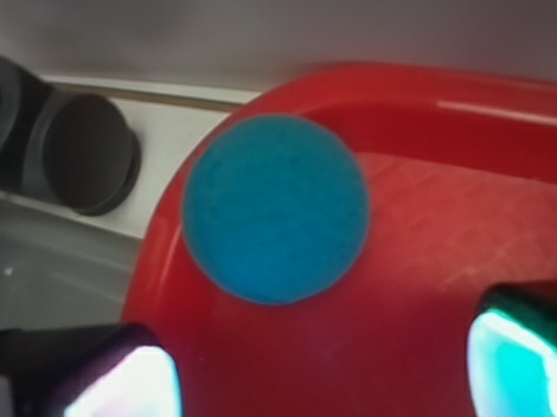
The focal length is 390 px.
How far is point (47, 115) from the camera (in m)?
0.11
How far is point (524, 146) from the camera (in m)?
0.10
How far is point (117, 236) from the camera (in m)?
0.13
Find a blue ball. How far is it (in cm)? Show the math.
Location: (277, 211)
Opposite edges: (276, 116), (276, 305)
Apparent size = 305 - 116 = 189 px
Physical size ≈ 4.3 cm
Distance from the camera = focal length × physical size / apparent size = 390 × 4.3 / 189 = 8.9 cm
